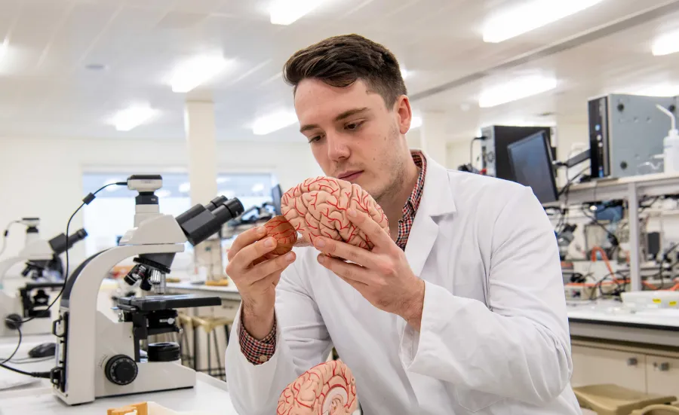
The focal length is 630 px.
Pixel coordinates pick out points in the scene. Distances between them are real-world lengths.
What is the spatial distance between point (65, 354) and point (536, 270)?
1.26m

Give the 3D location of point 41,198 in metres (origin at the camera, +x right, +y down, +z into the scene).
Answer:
(-4.68, -0.14, 9.87)

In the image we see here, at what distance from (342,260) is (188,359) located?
17.3 ft

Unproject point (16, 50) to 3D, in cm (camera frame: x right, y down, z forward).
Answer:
(-306, -149, 593)

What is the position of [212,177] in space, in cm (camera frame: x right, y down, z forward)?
(-174, -41, 858)

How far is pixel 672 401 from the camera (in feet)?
7.31

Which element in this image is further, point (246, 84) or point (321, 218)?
point (246, 84)

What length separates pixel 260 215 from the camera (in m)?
6.24

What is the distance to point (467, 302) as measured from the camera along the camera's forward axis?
102cm

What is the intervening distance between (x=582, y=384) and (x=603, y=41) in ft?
15.8

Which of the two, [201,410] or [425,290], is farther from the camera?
[201,410]

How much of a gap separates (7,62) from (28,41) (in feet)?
2.50

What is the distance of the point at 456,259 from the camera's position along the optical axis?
4.25ft

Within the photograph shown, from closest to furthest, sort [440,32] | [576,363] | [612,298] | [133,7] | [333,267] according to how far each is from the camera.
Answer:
[333,267], [576,363], [612,298], [133,7], [440,32]

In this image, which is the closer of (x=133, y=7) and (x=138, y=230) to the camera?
(x=138, y=230)

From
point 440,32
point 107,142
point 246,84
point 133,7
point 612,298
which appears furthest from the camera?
point 107,142

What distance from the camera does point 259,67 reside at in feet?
22.7

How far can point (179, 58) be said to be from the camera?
6.39 m

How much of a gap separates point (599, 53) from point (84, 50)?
5.35 metres

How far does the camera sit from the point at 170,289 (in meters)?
6.30

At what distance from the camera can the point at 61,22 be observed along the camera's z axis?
17.3 ft

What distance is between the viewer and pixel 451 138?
39.9 feet

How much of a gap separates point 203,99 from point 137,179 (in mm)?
6775
